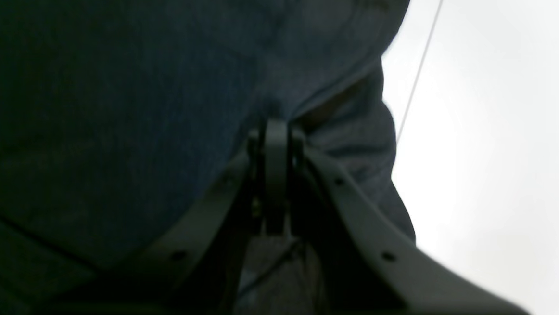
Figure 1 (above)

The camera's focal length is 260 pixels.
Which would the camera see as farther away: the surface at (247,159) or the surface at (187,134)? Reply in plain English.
The surface at (187,134) lies farther out.
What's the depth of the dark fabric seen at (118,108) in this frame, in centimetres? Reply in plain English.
Estimated at 22.4 centimetres.
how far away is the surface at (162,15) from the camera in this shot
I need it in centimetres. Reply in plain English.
21.0 centimetres, roughly.
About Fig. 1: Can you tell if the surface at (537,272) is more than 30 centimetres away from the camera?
No
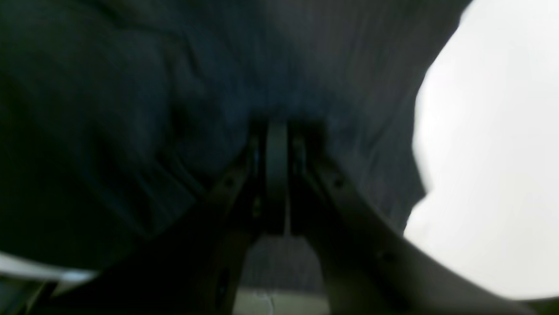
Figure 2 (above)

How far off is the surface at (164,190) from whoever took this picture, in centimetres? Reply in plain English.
15.1 centimetres or so.
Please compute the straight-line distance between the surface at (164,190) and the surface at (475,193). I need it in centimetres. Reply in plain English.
18.6 centimetres or so.
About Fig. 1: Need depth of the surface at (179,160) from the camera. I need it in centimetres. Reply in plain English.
I'd estimate 21.8 centimetres.
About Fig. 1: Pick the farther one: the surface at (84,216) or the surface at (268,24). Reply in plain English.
I'd go with the surface at (84,216).
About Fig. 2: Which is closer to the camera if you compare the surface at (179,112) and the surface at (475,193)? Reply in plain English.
The surface at (179,112) is the nearer one.
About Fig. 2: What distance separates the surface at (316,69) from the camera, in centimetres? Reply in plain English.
13.2 centimetres from the camera.
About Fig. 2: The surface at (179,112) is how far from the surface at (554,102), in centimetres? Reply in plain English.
It's about 20.5 centimetres.
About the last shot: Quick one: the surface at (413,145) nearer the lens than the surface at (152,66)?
No
